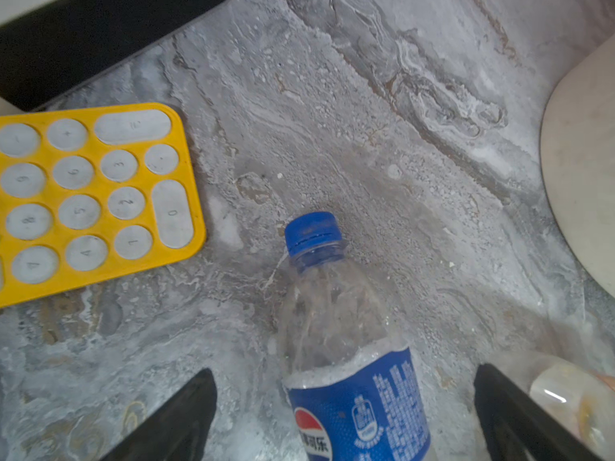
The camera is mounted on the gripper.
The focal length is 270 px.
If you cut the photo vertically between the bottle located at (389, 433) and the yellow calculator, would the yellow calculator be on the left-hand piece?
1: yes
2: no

1: yes

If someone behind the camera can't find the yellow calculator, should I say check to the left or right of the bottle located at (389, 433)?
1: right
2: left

2: left

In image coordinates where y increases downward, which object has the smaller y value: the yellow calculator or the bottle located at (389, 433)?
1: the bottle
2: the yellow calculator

2: the yellow calculator

